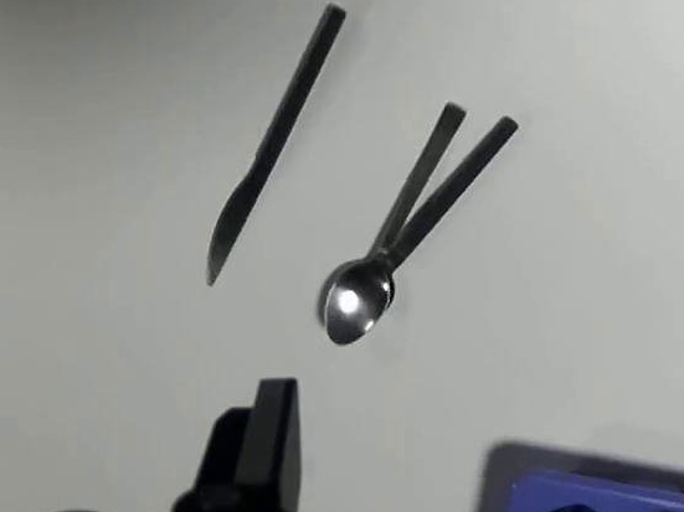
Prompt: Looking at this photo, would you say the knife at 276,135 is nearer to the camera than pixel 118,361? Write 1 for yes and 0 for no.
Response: 1

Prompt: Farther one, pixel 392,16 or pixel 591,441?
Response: pixel 591,441

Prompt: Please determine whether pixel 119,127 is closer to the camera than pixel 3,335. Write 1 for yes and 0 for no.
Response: 1

